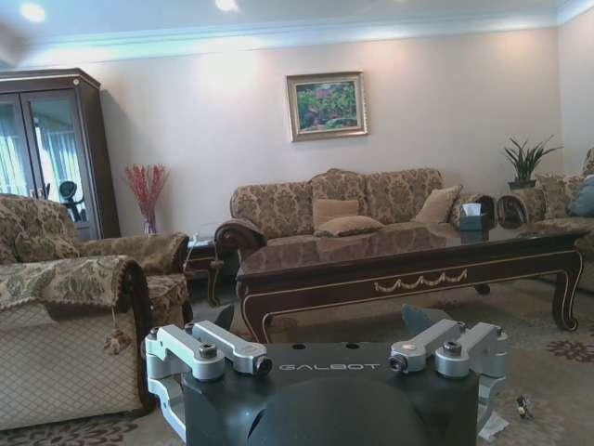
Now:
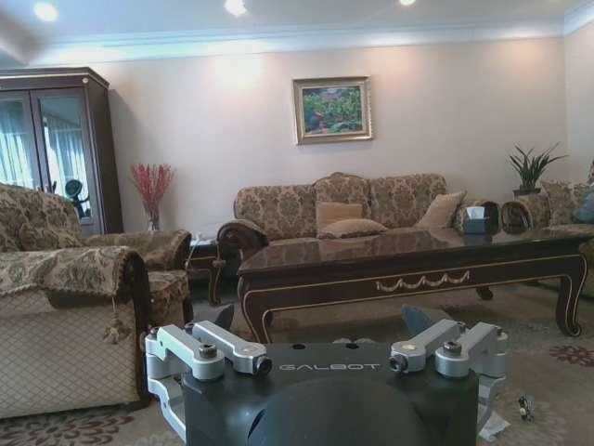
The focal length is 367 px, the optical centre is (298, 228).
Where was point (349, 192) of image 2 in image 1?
[345, 189]
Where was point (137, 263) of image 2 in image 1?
[136, 272]
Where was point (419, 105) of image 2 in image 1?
[414, 99]
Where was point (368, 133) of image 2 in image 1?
[363, 128]
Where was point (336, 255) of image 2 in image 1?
[334, 252]
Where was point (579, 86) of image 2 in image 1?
[573, 77]
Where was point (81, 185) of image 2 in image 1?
[75, 186]
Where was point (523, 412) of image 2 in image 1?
[522, 411]
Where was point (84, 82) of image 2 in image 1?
[75, 83]
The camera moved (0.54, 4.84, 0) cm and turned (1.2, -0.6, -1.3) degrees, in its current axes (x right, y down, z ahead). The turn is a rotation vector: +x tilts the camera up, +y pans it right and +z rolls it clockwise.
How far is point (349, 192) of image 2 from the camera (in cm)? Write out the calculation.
Same point in image 1: (345, 189)
Lens distortion: small
Without the rotation = (345, 189) rotated by (-1.2, 0.6, 1.3) degrees = (350, 198)
Shift in y = 198 - 192 = 6 px, too small to triangulate
Estimated depth ≈ 356.6 cm
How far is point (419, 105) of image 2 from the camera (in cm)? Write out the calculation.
Same point in image 1: (414, 99)
Lens distortion: small
Without the rotation = (414, 99) rotated by (-1.2, 0.6, 1.3) degrees = (420, 110)
Shift in y = 110 - 105 = 5 px, too small to triangulate
Estimated depth ≈ 387.7 cm
